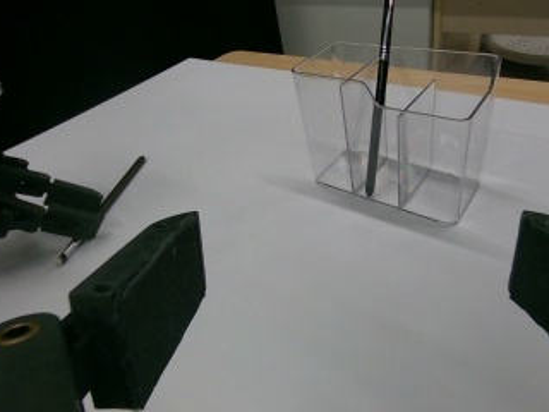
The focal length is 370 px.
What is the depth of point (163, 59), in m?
1.38
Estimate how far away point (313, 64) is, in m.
0.28
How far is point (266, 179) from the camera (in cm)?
34.3
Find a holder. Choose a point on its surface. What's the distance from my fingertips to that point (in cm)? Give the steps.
Where the fingertips would meet: pixel (353, 227), depth ≈ 11.2 cm
Holder: pixel (441, 81), depth ≈ 26.3 cm
Ahead = object depth − fingertip depth = 26.3 − 11.2 = 15.1 cm
Right of the fingertips ≈ 7.5 cm
Down from the fingertips ≈ -9.4 cm
Distance = √(ahead² + right² + down²) = √(15.1² + 7.5² + (-9.4)²) = 19.3 cm
